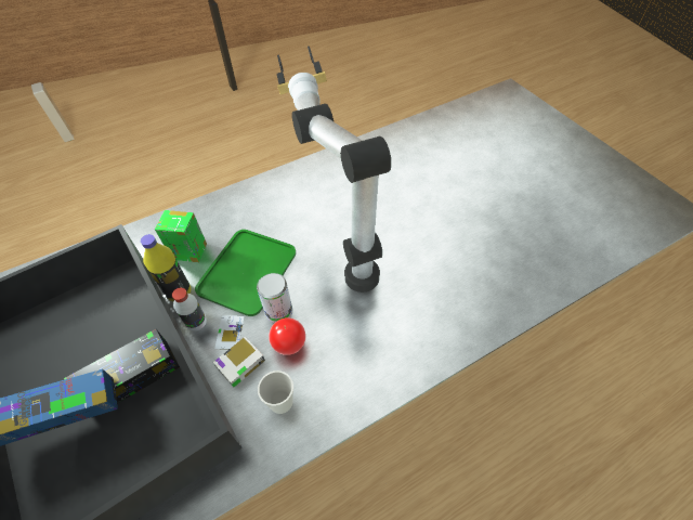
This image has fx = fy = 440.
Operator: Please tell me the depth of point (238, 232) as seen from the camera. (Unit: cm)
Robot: From the look of it, point (238, 232) is 120cm from the camera.
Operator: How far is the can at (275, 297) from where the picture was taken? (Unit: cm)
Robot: The depth of the can at (275, 297) is 95cm.
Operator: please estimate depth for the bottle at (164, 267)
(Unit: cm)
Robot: The range from the camera to the bottle at (164, 267) is 98cm.
